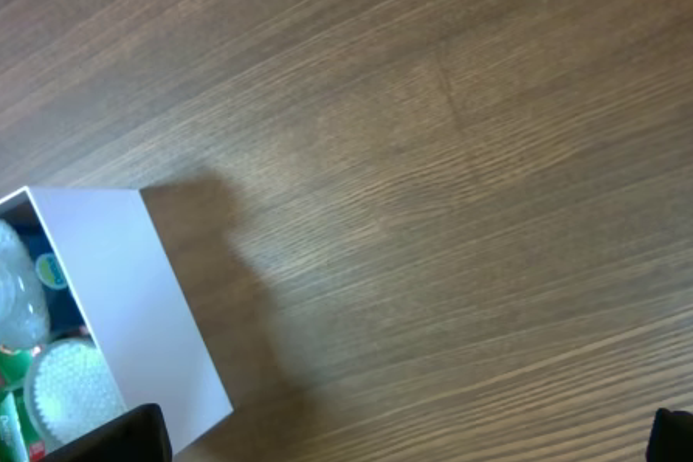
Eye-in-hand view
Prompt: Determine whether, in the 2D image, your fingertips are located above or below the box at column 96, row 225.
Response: below

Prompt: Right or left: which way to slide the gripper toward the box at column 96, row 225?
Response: left

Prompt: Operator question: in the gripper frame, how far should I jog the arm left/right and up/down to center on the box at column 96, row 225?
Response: left: 22.3 cm and down: 5.7 cm

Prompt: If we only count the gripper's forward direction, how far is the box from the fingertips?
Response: 24.2 cm

